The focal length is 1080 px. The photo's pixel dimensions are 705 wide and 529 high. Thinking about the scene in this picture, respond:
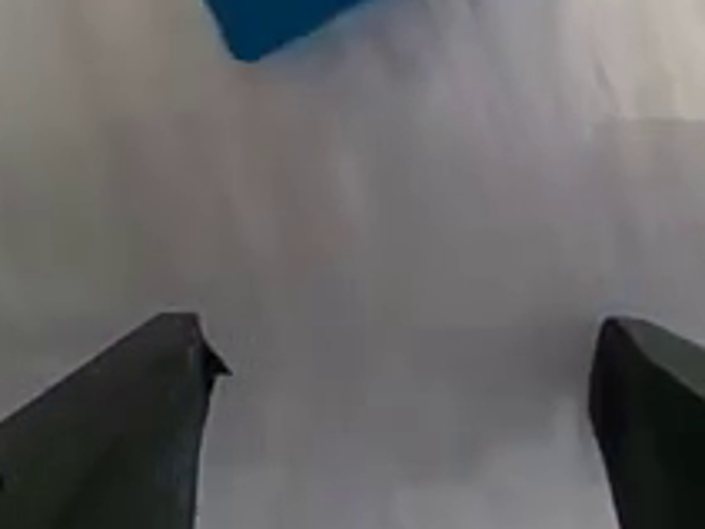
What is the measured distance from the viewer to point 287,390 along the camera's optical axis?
11.5cm

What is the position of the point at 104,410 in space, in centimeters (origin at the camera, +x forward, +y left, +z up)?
(8.1, 1.8, -1.1)

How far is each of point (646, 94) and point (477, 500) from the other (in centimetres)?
4.5

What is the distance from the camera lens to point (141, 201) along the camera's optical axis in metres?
0.11

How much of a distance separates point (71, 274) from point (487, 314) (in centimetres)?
4.3

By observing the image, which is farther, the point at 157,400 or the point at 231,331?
the point at 231,331

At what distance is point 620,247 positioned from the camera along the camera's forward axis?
0.11 meters

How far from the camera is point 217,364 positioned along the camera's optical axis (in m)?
0.11

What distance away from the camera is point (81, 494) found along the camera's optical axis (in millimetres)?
70

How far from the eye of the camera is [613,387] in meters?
0.11

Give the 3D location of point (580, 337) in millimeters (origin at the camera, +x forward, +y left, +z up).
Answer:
(111, -23, -7)

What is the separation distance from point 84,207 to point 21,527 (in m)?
0.05

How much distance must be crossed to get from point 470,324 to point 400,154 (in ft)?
0.06

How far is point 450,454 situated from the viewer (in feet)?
0.38

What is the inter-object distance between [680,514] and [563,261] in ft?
0.09

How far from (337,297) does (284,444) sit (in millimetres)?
17

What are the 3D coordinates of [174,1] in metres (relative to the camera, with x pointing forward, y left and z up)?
(0.105, 0.018, 0.026)

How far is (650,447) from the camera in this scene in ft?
0.33

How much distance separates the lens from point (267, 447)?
11.6cm

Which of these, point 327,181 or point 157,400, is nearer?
point 157,400
